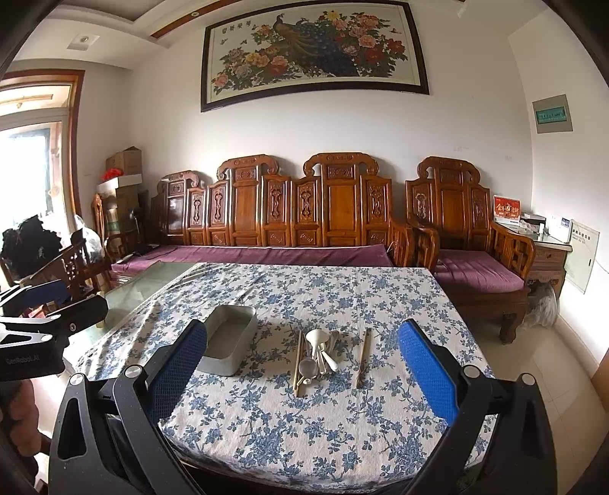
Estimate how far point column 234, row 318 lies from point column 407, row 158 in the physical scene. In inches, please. 59.0 inches
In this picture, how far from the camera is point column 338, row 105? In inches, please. 55.3 inches
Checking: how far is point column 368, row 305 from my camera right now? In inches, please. 26.8 inches
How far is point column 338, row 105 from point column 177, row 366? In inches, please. 69.4 inches
